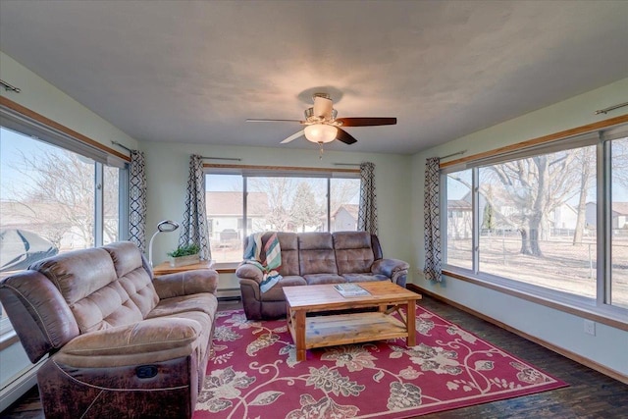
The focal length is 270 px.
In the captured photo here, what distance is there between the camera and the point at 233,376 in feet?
7.34

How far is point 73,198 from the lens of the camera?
8.93 feet

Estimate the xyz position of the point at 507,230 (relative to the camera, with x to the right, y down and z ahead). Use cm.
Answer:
(238, 25, 335)

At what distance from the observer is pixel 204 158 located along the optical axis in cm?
425

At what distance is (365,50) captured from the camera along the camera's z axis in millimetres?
1777

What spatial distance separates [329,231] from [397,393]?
2.95 m

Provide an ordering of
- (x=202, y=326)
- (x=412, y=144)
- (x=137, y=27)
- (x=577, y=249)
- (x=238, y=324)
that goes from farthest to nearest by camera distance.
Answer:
1. (x=412, y=144)
2. (x=238, y=324)
3. (x=577, y=249)
4. (x=202, y=326)
5. (x=137, y=27)

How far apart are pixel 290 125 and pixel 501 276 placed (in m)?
3.20

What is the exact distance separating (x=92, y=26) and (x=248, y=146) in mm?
2834

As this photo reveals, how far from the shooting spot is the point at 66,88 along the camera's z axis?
7.70 ft

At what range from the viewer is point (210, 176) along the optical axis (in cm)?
438

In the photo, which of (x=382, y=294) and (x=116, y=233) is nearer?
(x=382, y=294)

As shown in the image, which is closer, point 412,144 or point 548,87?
point 548,87

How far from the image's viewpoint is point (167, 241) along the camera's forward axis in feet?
13.7

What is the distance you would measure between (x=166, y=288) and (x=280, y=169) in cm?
244

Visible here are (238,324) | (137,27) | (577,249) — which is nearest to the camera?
(137,27)

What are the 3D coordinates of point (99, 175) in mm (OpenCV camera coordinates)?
(-2484, -398, 3152)

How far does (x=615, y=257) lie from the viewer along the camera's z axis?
2.35 m

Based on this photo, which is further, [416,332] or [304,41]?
[416,332]

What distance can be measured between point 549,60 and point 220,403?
11.0 ft

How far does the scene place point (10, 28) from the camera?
158 centimetres

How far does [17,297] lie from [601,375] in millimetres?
4118

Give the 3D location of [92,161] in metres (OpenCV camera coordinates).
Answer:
(-2.46, -0.53, 3.02)
